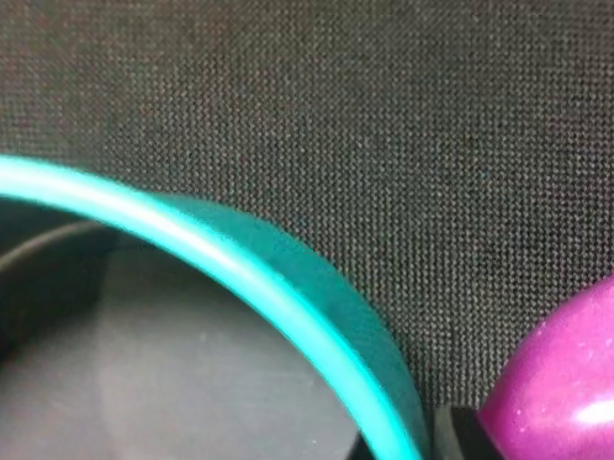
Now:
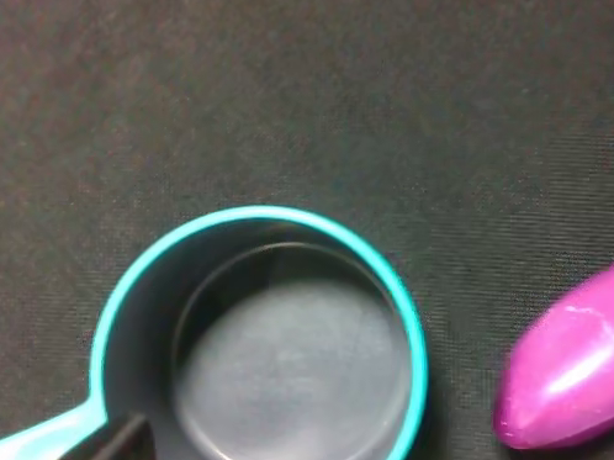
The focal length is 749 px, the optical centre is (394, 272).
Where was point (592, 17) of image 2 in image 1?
out of view
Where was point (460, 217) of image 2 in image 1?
[476, 166]
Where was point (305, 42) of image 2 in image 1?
out of view
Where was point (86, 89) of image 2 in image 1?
out of view
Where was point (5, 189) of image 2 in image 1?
out of view
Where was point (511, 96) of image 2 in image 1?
out of view
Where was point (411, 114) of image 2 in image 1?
out of view
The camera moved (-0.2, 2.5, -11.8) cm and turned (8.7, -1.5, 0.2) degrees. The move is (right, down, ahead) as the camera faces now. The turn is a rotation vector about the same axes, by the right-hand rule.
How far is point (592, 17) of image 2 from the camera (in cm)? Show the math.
Same point in image 1: out of view, so can't triangulate
Estimated depth: about 30.7 cm
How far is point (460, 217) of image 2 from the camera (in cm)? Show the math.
Same point in image 1: (476, 166)
Lens distortion: small
Without the rotation = (476, 166) rotated by (-8.7, 1.5, -0.2) degrees = (495, 280)
Disparity in y = 280 - 217 = 63 px
Pixels from centre = 280 - 272 = 8 px
Depth = (focal length * move down - pixels from centre * move ahead) / disparity = (749 * 2.5 - 8 * (-11.8)) / 63 = (1872.5 - (-94.4)) / 63 = 1966.9 / 63 = 31.2 cm
